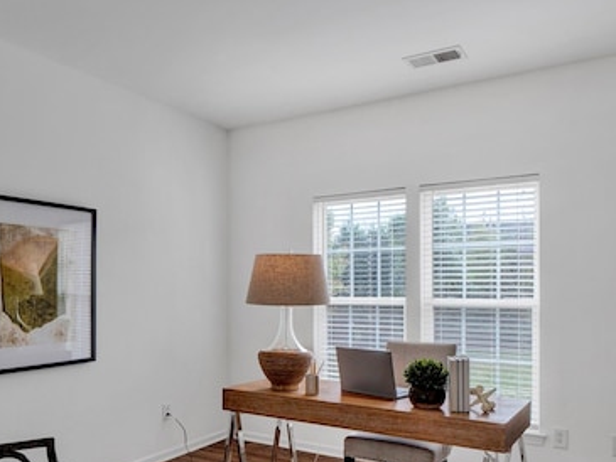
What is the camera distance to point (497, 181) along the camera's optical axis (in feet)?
12.6

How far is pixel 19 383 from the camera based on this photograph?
3.24 m

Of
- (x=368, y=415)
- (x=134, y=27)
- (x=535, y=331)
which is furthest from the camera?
(x=535, y=331)

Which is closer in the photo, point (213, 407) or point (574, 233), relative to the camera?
point (574, 233)

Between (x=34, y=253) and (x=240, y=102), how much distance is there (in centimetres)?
181

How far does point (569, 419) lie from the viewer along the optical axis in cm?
350

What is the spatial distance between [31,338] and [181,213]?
1.55 meters

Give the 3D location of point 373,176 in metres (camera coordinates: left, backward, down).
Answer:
(-0.48, -4.30, -0.39)

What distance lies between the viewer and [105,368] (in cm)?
376

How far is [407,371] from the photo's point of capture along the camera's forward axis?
2.60 meters

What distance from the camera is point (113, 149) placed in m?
3.94

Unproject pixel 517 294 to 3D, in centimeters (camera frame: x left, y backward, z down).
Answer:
(-134, -377, 41)

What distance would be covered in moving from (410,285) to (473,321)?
1.58ft

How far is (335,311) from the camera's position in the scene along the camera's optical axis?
449 centimetres

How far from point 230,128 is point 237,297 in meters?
1.43

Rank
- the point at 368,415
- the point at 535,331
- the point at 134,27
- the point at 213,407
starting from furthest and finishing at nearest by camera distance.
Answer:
the point at 213,407
the point at 535,331
the point at 134,27
the point at 368,415

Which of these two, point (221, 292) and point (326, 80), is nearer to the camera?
point (326, 80)

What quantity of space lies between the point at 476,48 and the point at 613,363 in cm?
198

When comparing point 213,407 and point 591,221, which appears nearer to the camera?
point 591,221

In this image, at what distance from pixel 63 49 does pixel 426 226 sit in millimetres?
2542

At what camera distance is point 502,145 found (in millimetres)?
3831

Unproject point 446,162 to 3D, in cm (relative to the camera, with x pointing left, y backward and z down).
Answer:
(-93, -402, -46)

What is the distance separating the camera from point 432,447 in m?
2.84
